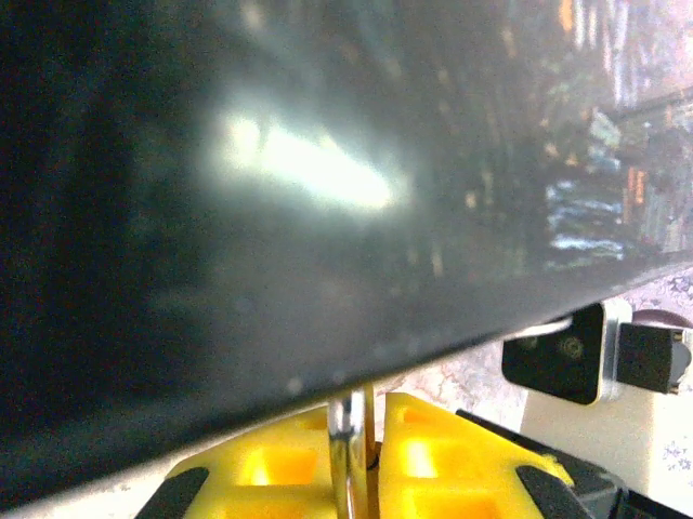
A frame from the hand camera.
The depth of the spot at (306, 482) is 6.4 cm.
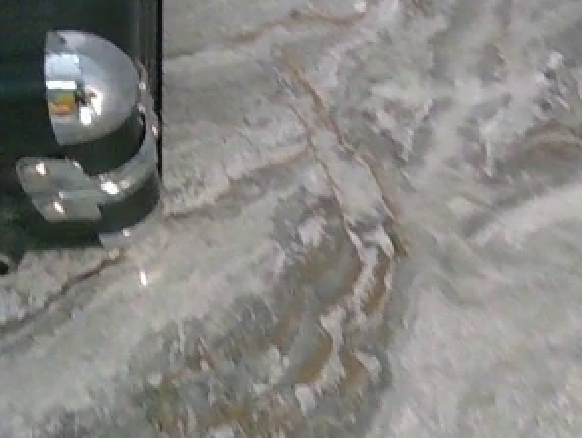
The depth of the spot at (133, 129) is 16.0 cm.
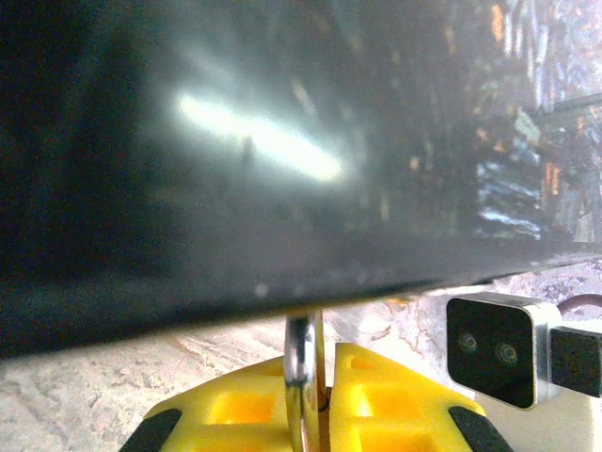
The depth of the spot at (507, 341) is 15.4 cm.
